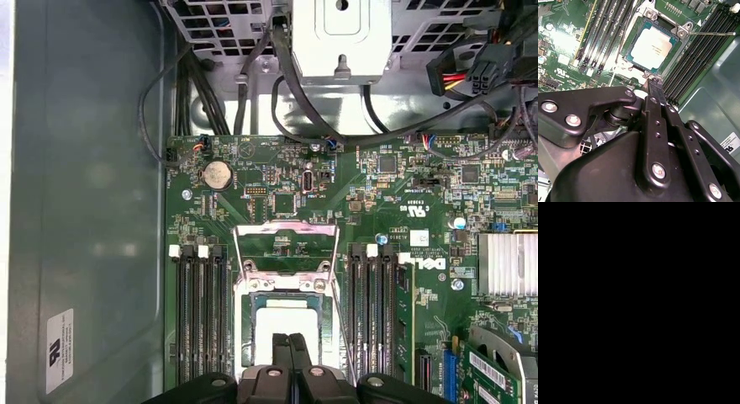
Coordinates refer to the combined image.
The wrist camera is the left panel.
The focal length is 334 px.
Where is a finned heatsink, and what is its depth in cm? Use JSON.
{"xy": [506, 264], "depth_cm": 22.2}
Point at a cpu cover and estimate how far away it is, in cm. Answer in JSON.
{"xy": [286, 226], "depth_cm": 23.6}
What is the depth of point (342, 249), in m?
0.239
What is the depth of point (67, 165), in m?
0.141
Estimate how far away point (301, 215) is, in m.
0.242
